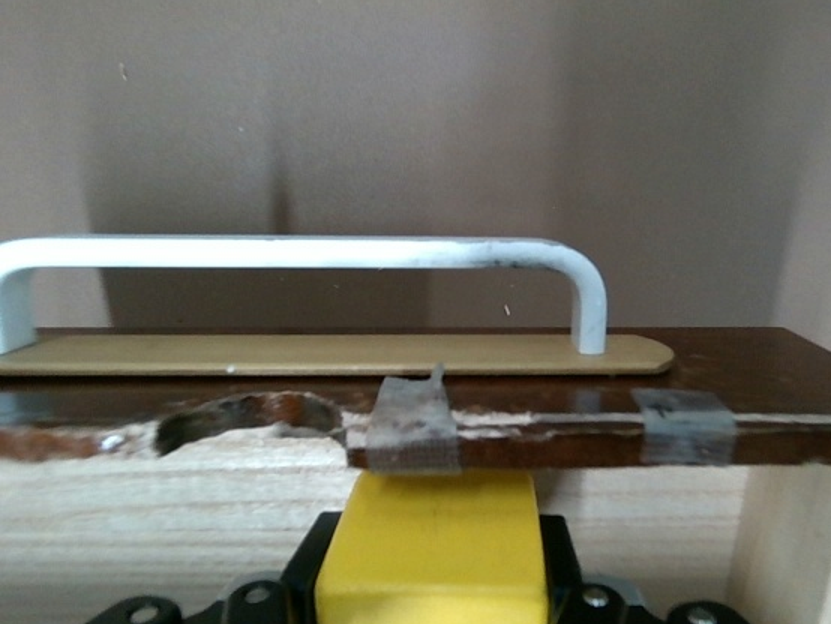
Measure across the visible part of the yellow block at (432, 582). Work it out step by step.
True size ≈ 4.5 cm
Endpoints: (317, 582), (545, 582)
Apparent size = 545 - 317 = 228 px
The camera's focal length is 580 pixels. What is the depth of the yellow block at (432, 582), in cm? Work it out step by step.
Distance = focal length · true size / apparent size = 580 · 4.5 / 228 = 11.4 cm
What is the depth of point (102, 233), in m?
0.294
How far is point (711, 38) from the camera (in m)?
0.272
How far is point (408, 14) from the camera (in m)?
0.266
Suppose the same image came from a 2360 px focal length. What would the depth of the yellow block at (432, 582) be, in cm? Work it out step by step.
Distance = focal length · true size / apparent size = 2360 · 4.5 / 228 = 46.6 cm
